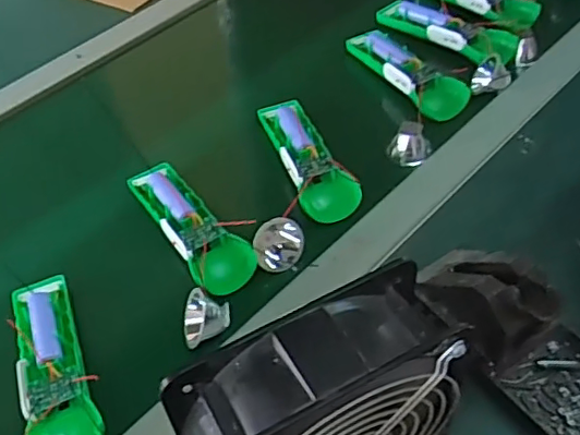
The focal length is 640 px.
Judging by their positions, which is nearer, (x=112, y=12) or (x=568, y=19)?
(x=568, y=19)

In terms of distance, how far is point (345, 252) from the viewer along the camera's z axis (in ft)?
1.617

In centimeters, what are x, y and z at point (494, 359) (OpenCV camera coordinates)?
(13.2, 9.2, 41.9)

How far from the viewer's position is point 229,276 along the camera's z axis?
1.640 feet

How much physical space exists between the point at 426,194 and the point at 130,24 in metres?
0.400

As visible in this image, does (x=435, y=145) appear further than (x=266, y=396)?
Yes

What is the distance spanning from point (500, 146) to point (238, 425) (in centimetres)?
34.8

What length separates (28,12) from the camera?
77.2 cm

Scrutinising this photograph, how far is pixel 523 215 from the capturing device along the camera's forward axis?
0.508m

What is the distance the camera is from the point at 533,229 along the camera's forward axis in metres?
0.499

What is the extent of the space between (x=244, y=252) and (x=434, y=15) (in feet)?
1.013

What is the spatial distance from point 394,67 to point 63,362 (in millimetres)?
382

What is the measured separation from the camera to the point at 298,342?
0.984ft

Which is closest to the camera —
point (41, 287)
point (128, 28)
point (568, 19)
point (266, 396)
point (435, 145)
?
point (266, 396)

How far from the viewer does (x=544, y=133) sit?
551 millimetres

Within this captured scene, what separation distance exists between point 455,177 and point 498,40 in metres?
0.153

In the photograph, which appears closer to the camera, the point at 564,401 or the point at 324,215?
the point at 564,401

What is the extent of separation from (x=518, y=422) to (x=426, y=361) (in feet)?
0.452

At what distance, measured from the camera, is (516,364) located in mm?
426

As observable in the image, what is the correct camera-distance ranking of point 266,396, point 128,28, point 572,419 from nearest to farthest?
1. point 266,396
2. point 572,419
3. point 128,28

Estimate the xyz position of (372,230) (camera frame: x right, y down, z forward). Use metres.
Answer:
(0.064, 0.010, 0.502)

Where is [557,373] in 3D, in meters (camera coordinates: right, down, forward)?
(0.172, 0.101, 0.420)

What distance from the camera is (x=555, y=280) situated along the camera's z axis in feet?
1.561
